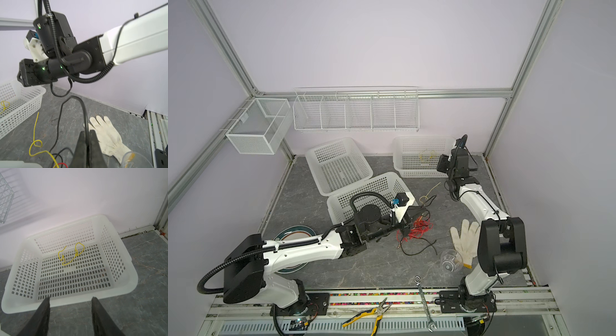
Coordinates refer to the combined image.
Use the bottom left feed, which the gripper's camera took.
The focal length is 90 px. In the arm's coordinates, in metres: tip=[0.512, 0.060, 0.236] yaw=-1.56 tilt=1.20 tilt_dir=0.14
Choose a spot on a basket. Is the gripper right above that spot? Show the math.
Basket: pixel (131, 284)
Where the gripper would land: (96, 322)
Offset right in the image: about 0.092 m
Offset up in the image: about 0.049 m
Image right, in the arm's axes = (cos(yaw), sin(yaw)) = (cos(-1.56), sin(-1.56)) = (0.011, -1.000)
Image up, in the arm's axes = (-sin(yaw), cos(yaw)) = (1.000, 0.011)
Move = offset right * image right + offset up * image up = 0.092 * (0.011, -1.000) + 0.049 * (1.000, 0.011) = (0.050, -0.091) m
Goal = tip + move = (0.512, 0.060) + (0.050, -0.091) = (0.562, -0.031) m
Length of the move = sqrt(0.050^2 + (-0.091)^2) = 0.104 m
Lined up (within 0.02 m)? 0.104 >= 0.02, so no
